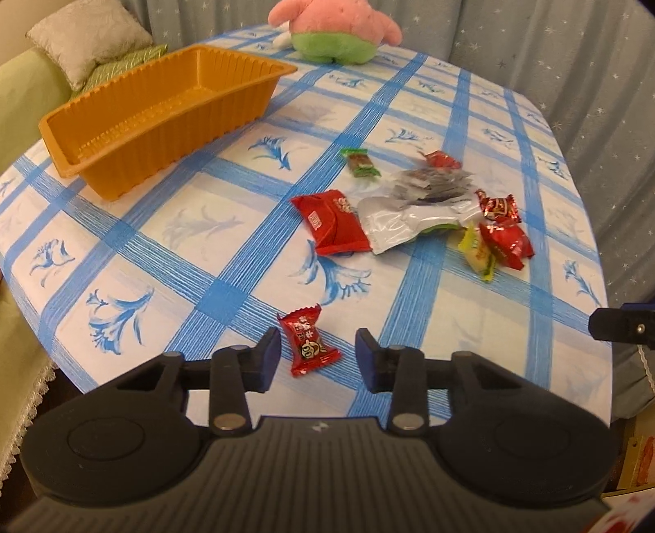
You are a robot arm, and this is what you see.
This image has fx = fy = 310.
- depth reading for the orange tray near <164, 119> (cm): 21.5
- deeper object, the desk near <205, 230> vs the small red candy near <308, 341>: desk
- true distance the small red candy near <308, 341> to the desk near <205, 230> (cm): 12.7
